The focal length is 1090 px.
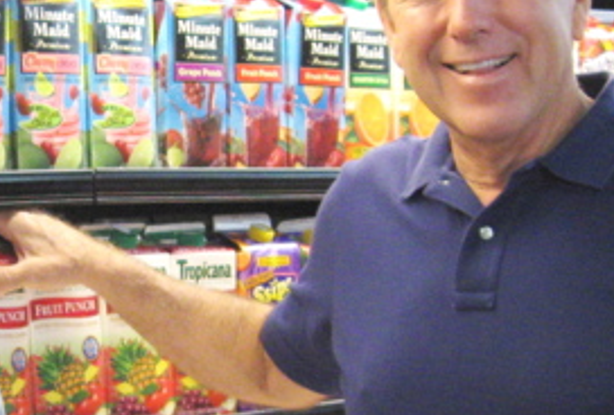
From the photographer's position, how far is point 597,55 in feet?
9.14

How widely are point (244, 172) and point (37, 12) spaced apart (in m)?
0.50

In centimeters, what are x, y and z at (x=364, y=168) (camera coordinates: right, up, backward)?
(9, 6, -179)

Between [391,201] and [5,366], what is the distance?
735mm

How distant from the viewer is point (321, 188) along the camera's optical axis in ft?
7.37

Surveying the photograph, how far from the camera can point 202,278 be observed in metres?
2.10

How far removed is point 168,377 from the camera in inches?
81.0

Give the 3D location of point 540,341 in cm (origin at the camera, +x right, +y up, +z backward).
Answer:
(30, -17, -144)

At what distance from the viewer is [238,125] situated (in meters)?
2.17

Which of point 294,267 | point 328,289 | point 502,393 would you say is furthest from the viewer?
point 294,267

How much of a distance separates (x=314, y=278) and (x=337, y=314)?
126 mm

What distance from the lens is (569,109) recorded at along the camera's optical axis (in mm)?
1634

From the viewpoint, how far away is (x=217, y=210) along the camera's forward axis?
2530 mm

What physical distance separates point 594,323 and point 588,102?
0.39 metres

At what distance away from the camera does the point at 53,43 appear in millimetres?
1935

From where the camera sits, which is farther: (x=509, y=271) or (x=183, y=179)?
(x=183, y=179)

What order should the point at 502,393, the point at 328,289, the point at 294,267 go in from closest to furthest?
the point at 502,393 < the point at 328,289 < the point at 294,267

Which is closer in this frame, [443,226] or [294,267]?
[443,226]

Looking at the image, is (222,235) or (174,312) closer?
(174,312)

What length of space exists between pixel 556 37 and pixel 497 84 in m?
0.13

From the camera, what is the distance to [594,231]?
1.49 meters

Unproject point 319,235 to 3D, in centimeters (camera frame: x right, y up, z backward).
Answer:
(2, -5, -179)

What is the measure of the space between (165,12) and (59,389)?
744mm
